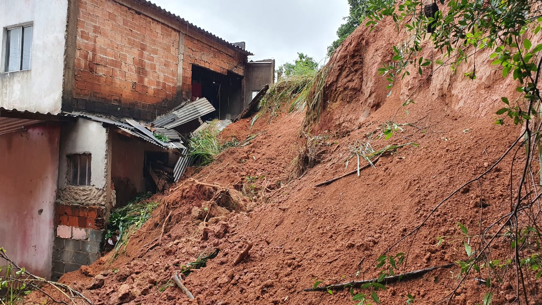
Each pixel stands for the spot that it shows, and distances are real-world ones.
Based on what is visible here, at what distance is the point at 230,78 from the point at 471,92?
10.6 metres

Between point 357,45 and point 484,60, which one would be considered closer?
point 484,60

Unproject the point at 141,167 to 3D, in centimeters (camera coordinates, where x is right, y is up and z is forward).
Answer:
(-313, -36, 865)

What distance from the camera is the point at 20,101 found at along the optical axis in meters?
8.78

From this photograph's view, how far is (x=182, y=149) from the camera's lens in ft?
28.3

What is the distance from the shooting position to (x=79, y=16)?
26.9 feet

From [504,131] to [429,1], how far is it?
2927 millimetres

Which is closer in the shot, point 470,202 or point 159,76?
point 470,202

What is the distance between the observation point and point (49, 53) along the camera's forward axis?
8227 mm

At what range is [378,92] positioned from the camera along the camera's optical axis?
18.7 ft

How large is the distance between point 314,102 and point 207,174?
2728mm

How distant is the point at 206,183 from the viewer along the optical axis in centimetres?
666

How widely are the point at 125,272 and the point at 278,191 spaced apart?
2.48 m

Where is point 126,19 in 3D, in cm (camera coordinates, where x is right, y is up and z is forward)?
(-373, 344, 927)

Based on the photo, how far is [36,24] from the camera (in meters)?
8.59

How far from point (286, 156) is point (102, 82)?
4.98 metres

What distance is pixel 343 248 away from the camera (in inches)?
122

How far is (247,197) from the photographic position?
6.10 m

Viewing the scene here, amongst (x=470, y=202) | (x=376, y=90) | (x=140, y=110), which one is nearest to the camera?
(x=470, y=202)

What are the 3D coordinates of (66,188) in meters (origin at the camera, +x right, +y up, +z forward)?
(-4.43, -0.77, 7.75)

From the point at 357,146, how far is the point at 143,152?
588 centimetres

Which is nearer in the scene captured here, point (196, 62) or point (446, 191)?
point (446, 191)

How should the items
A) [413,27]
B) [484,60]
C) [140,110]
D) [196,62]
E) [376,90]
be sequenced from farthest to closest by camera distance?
[196,62], [140,110], [376,90], [484,60], [413,27]
